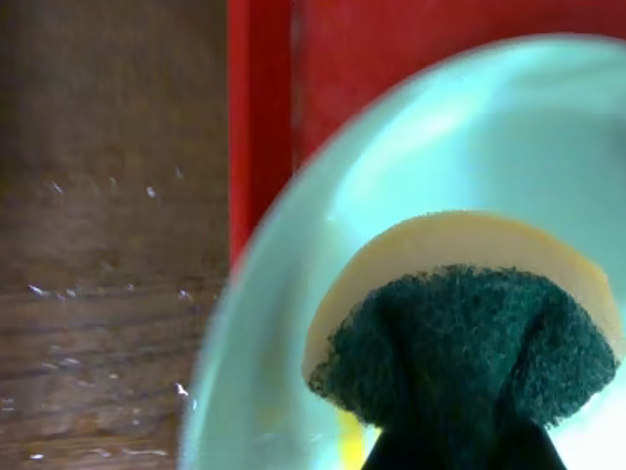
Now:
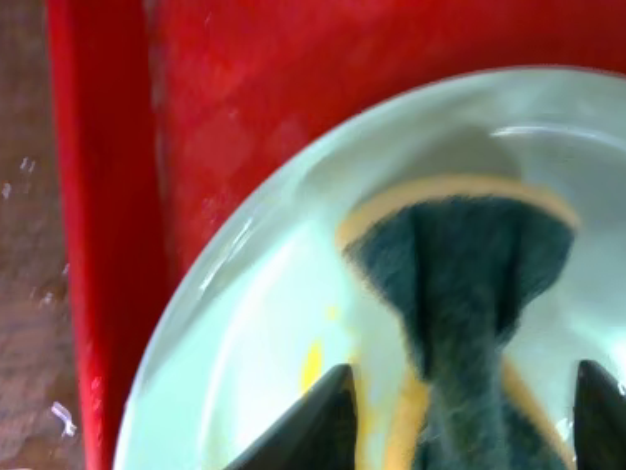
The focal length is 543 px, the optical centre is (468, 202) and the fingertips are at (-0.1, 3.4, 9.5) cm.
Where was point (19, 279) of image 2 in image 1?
[163, 274]
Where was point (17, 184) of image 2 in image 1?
[168, 186]
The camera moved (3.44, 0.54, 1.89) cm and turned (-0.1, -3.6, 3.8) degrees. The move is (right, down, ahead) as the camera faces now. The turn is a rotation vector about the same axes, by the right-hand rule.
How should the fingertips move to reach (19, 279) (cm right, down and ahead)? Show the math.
Match in image 1: (163, 274)
Lens distortion: small
Corrected for the turn = (163, 274) rotated by (0.1, 3.6, -3.8) degrees = (212, 289)
Shift in x = 212 - 19 = 193 px
Pixels from centre = 212 - 468 = -256 px
Depth = (focal length · move right - pixels from centre · move ahead) / shift = (543 · 3.44 - (-256) · 1.89) / 193 = (1867.92 - (-483.84)) / 193 = 2351.76 / 193 = 12.2 cm
Right of the camera ≈ -10.3 cm
Down from the camera ≈ 1.8 cm
Offset = (right, down, depth) - fingertips = (-10.3, 1.8, 12.2) - (-0.1, 3.4, 9.5) = (-10.2, -1.6, 2.7) cm
If I closed now, would that point be between the fingertips? no
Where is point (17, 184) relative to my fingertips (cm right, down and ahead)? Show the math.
Match in image 1: (168, 186)
Lens distortion: small
Corrected for the turn = (168, 186) rotated by (0.1, 3.6, -3.8) degrees = (211, 204)
Shift in x = 211 - 17 = 194 px
Pixels from centre = 211 - 468 = -257 px
Depth = (focal length · move right - pixels from centre · move ahead) / shift = (543 · 3.44 - (-257) · 1.89) / 194 = (1867.92 - (-485.73)) / 194 = 2353.65 / 194 = 12.1 cm
Right of the camera ≈ -10.2 cm
Down from the camera ≈ -0.4 cm
Offset = (right, down, depth) - fingertips = (-10.2, -0.4, 12.1) - (-0.1, 3.4, 9.5) = (-10.1, -3.8, 2.6) cm
If I closed now, would that point be between the fingertips? no
